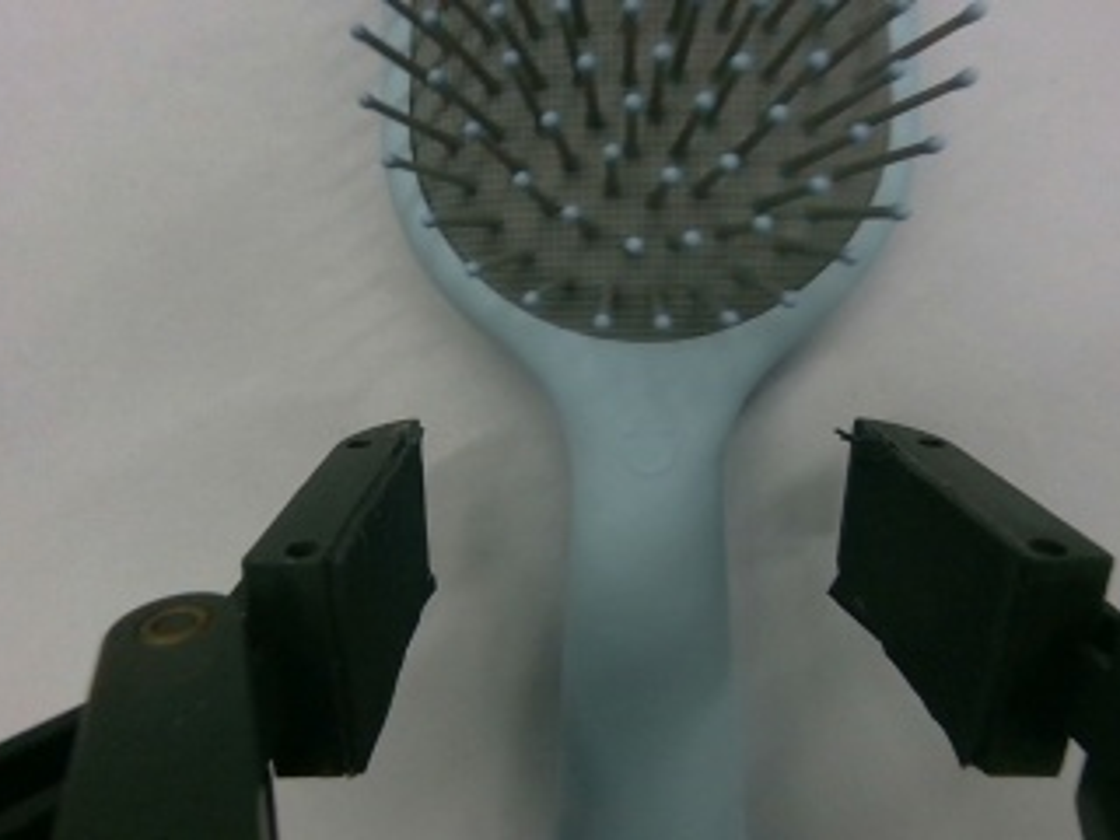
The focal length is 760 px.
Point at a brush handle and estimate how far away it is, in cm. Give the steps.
Pixel: (652, 750)
Edge pixels: (565, 619), (726, 619)
Span in the image = 726 - 565 = 161 px
Physical span ≈ 1.9 cm
Depth = focal length × physical span / span in the image = 760 × 1.9 / 161 = 9.0 cm
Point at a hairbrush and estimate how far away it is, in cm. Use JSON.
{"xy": [649, 152], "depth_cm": 8.7}
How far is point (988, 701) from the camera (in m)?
0.069
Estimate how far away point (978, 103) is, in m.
0.117
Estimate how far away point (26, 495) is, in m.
0.125
